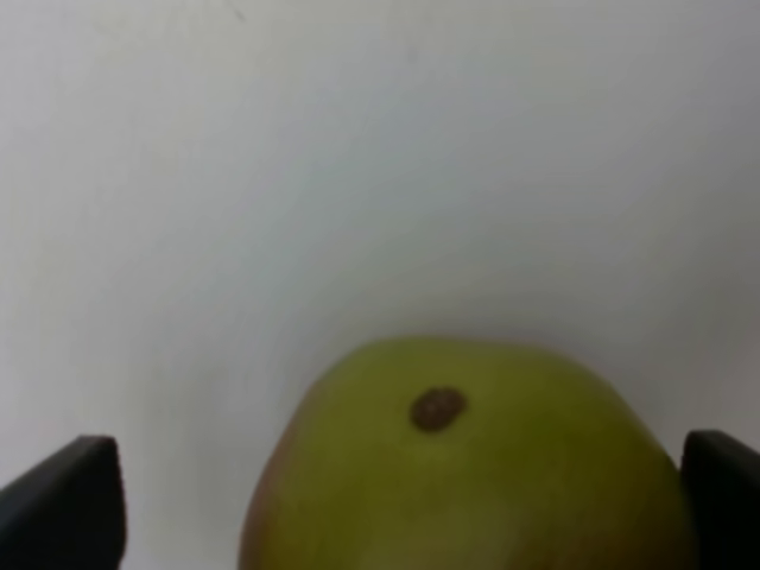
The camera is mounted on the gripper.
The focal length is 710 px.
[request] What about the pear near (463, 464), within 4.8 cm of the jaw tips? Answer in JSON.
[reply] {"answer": true}
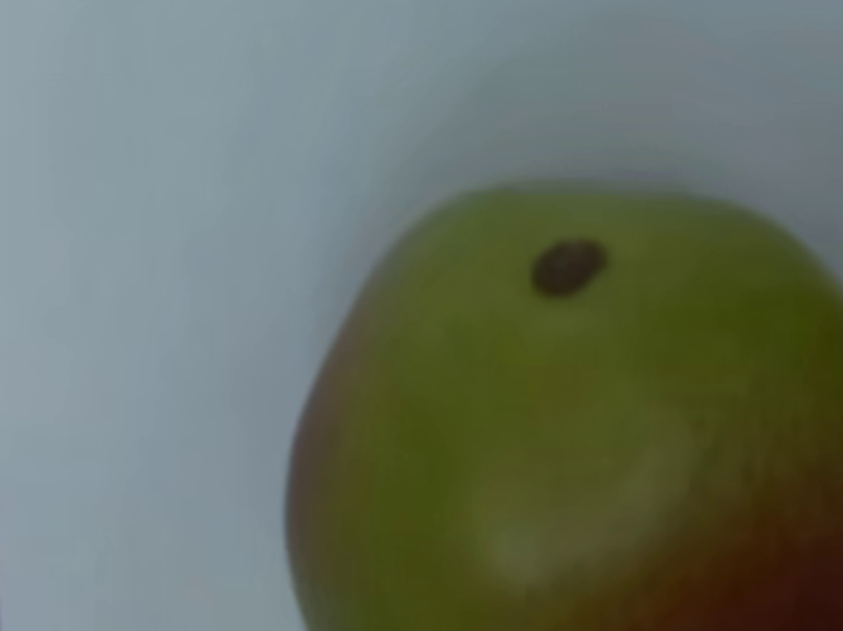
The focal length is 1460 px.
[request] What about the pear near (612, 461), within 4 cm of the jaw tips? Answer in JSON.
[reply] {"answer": true}
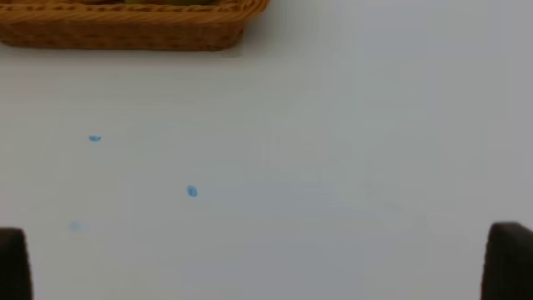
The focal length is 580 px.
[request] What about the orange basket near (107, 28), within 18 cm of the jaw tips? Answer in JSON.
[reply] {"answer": false}
